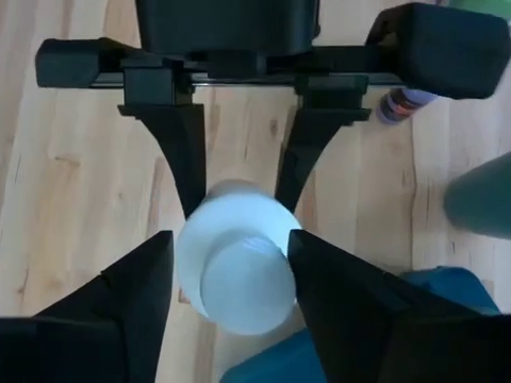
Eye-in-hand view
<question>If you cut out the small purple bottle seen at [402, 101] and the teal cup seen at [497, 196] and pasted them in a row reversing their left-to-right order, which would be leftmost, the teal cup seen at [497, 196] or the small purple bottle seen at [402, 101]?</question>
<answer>the teal cup</answer>
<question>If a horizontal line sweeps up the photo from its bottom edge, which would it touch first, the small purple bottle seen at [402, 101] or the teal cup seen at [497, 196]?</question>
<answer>the teal cup</answer>
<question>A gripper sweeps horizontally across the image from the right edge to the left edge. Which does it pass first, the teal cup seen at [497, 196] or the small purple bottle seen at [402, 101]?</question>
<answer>the teal cup</answer>
